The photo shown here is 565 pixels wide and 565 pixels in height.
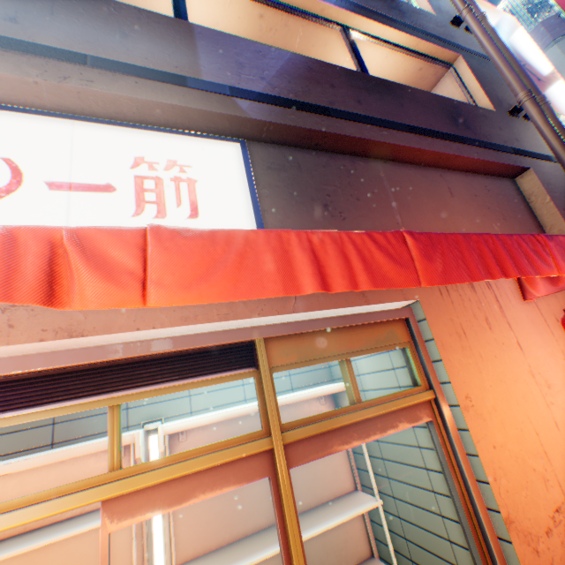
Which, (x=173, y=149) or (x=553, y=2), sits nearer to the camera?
(x=173, y=149)

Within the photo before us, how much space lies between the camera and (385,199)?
11.9 feet

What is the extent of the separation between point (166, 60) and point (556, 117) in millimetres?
6943

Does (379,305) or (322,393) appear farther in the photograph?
(322,393)

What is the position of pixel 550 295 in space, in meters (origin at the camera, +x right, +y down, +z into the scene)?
(3.42, 0.16, 3.61)

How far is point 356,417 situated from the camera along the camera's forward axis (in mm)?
2230

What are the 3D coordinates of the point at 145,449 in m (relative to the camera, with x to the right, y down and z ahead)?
(-1.49, 1.81, 3.06)

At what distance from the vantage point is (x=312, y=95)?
3.48 metres

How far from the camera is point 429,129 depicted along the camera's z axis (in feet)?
13.8

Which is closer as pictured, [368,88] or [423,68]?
[368,88]

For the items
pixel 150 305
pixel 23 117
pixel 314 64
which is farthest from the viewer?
pixel 314 64

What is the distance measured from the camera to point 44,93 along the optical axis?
233cm

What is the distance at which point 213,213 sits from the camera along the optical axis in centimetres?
260

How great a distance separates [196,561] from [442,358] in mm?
3112

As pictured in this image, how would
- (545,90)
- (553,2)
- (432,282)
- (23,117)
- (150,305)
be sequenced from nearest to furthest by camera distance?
(150,305) < (432,282) < (23,117) < (545,90) < (553,2)

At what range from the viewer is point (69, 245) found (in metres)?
0.92

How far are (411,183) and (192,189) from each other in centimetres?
305

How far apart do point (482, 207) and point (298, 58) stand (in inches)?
137

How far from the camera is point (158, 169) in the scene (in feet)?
8.45

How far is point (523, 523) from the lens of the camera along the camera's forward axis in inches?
87.1

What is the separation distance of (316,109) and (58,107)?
2.60m

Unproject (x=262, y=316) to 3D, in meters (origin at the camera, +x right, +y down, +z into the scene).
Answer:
(-0.15, 0.26, 2.12)

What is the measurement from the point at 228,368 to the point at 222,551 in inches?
89.2
